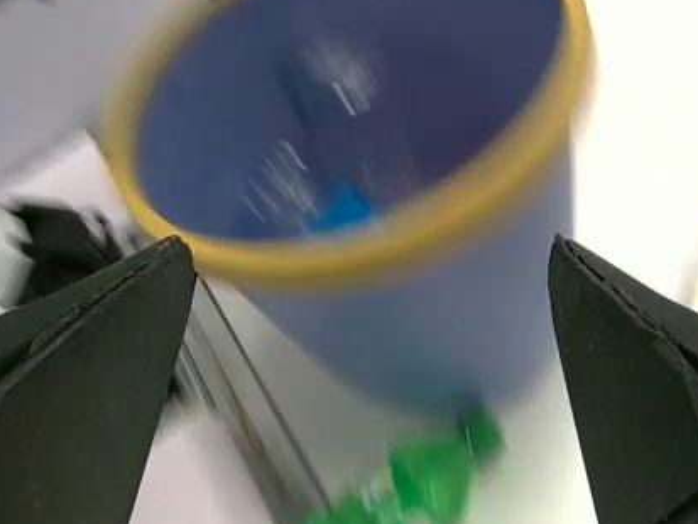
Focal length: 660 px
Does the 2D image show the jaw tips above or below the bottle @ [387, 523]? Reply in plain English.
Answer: In the 2D image, the jaw tips are above the bottle @ [387, 523].
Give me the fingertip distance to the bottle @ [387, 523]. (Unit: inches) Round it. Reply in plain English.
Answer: The bottle @ [387, 523] lies roughly 12 inches from the fingertips.
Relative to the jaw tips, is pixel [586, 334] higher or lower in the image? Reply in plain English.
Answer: In the image, pixel [586, 334] appears lower than the jaw tips.
